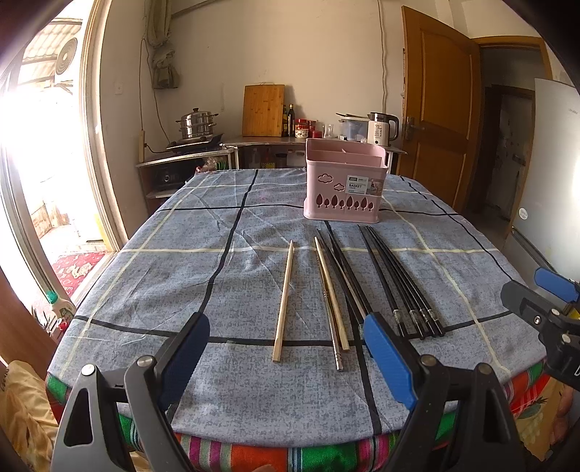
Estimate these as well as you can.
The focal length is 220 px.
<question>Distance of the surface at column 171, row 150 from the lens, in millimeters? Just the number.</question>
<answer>1339</answer>
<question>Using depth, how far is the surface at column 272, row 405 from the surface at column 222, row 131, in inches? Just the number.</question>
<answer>73.6</answer>
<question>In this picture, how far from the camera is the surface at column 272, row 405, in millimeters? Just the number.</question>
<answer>149</answer>
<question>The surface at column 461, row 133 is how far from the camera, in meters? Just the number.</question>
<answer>1.156</answer>
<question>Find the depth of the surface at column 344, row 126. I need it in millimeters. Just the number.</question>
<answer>1401</answer>
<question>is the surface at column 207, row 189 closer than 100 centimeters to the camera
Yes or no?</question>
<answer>Yes</answer>
